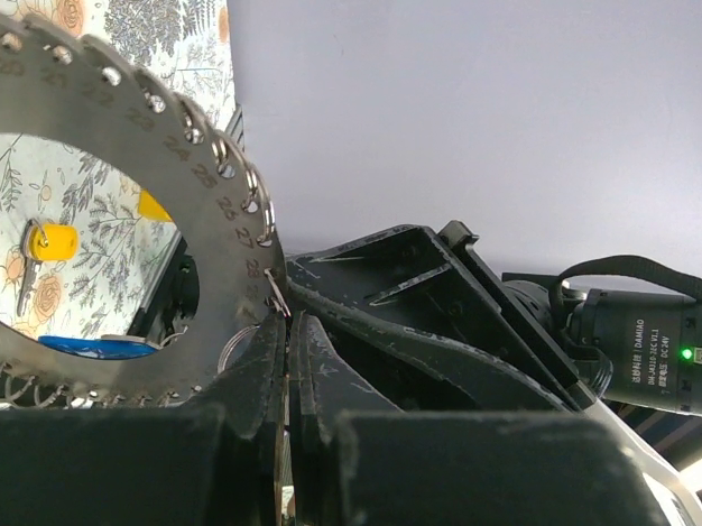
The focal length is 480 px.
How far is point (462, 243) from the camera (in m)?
0.207
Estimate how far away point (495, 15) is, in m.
0.576
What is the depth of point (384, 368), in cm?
18.5
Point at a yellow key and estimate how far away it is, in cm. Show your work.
Position in the image: (52, 241)
Edges: (52, 224), (52, 260)
Size in pixels = 260 - 224 = 36 px
True size: about 2.2 cm
Distance = focal length * true size / size in pixels = 480 * 2.2 / 36 = 29.3 cm
